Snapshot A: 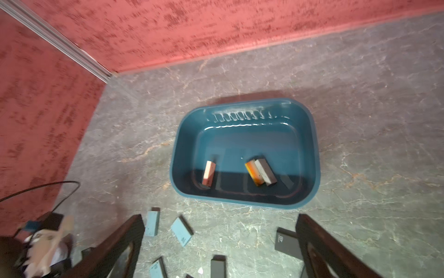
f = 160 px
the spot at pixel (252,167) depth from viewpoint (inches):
11.4
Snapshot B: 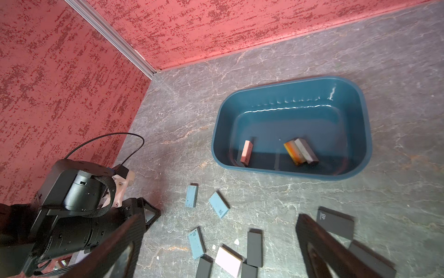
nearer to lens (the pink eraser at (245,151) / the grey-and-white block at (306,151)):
grey-and-white block
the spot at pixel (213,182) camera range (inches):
14.0
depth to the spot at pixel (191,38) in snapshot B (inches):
21.2
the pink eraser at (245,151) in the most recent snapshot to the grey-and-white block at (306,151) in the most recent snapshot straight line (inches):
4.3
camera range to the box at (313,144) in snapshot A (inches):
8.8
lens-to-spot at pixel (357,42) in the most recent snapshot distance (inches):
13.0
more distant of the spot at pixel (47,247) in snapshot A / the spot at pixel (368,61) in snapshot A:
spot at pixel (368,61) in snapshot A
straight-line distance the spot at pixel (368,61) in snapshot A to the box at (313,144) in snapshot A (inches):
8.9
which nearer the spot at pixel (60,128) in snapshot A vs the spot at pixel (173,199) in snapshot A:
spot at pixel (173,199) in snapshot A
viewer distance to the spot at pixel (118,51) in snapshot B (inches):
24.7
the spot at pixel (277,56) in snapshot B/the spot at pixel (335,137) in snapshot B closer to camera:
spot at pixel (335,137) in snapshot B
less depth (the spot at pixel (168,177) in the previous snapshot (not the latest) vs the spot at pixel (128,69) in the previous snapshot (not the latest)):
spot at pixel (168,177) in the previous snapshot (not the latest)
